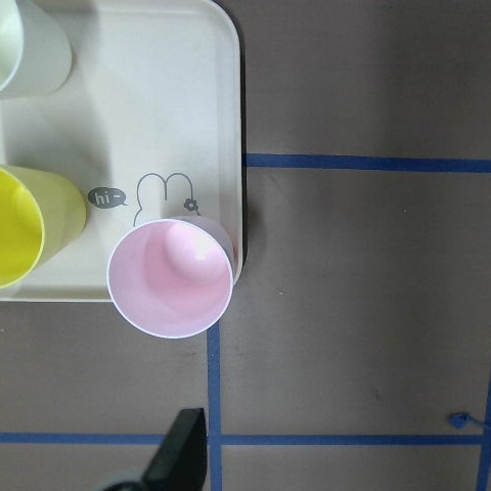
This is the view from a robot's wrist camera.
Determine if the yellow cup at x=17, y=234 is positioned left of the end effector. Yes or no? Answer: Yes
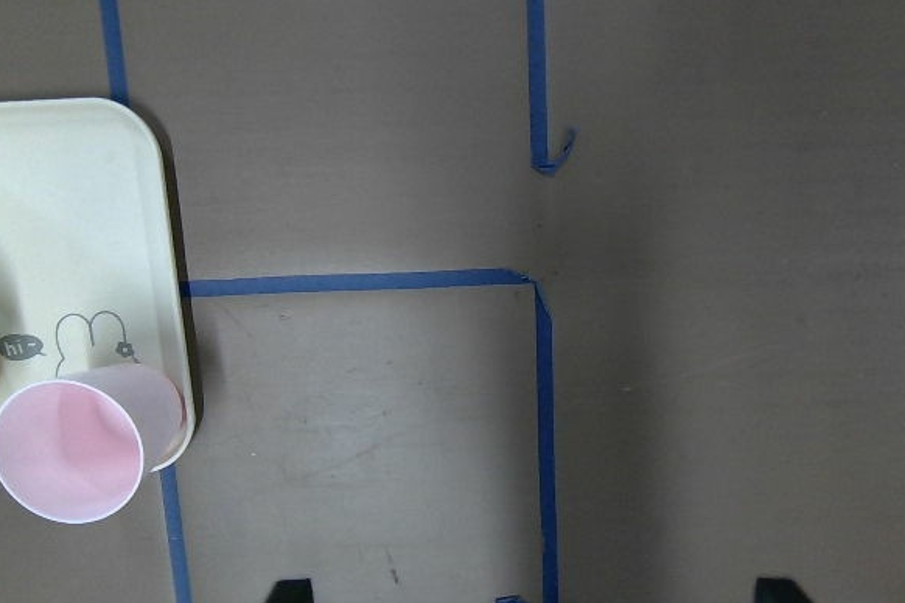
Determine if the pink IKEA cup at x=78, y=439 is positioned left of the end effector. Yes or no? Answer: Yes
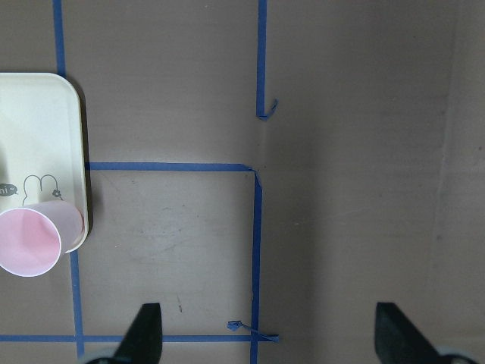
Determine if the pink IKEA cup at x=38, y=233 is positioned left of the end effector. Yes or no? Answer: Yes
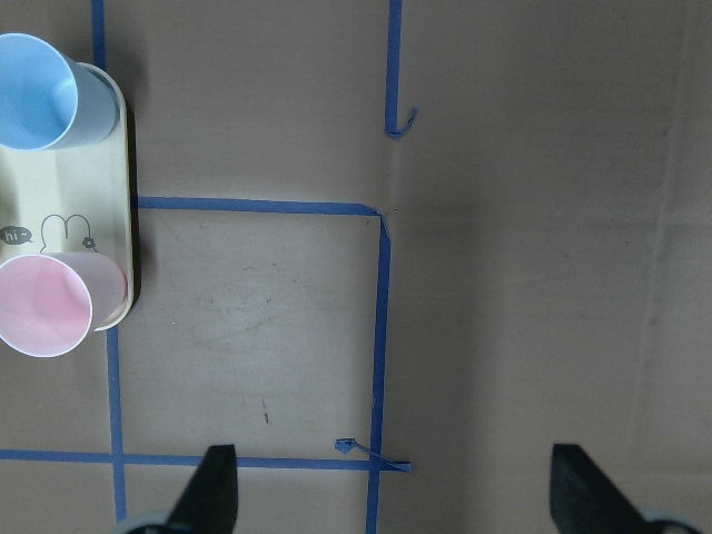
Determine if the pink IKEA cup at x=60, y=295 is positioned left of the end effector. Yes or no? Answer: Yes
